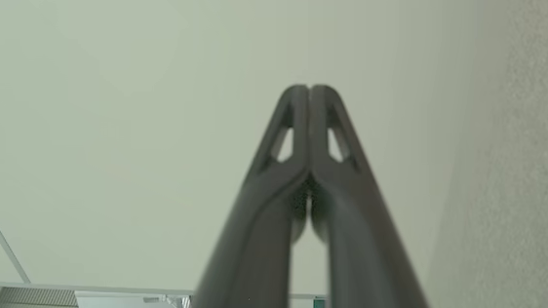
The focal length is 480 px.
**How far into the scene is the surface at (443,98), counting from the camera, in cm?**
82.4 cm

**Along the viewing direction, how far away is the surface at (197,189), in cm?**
106.3 cm

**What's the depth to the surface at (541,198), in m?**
0.283 m

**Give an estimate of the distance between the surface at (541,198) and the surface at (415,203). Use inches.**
30.0 in

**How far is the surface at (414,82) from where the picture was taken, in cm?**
80.2 cm

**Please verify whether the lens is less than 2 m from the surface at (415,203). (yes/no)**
Yes

